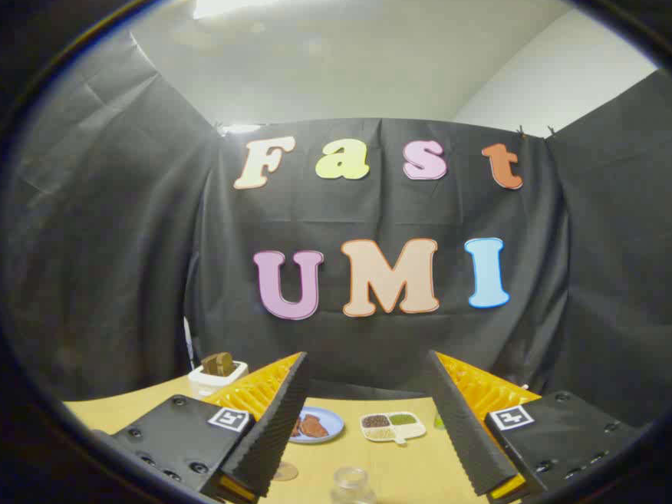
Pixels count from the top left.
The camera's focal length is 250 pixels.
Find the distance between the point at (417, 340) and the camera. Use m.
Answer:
0.828 m
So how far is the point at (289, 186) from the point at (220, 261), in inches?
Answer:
19.0 in
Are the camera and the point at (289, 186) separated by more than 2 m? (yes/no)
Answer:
no
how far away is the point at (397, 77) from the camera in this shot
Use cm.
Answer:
138.5 cm
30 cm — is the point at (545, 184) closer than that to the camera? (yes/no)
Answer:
no
